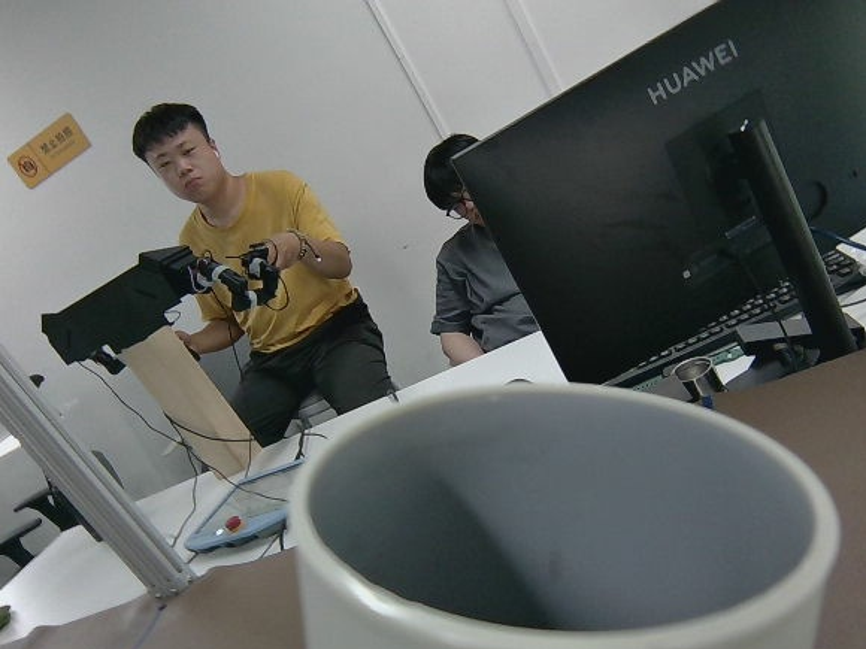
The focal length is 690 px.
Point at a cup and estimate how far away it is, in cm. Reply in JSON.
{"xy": [556, 551], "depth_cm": 14.8}
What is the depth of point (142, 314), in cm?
155.2
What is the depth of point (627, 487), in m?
0.140
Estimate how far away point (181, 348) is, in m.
1.685
